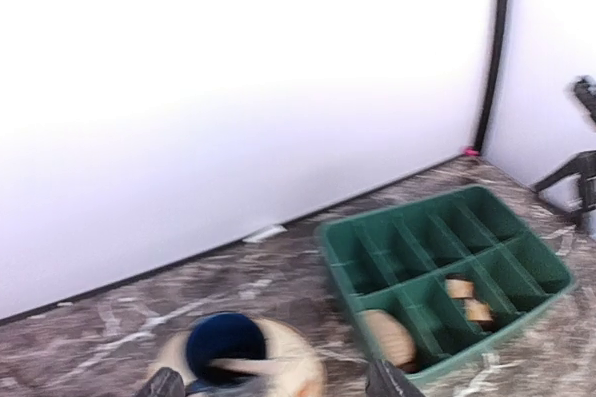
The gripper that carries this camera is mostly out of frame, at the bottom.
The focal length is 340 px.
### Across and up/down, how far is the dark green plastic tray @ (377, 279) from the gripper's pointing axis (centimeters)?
14.0 cm to the right, 18.1 cm down

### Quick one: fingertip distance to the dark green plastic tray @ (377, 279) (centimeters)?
36.6 cm

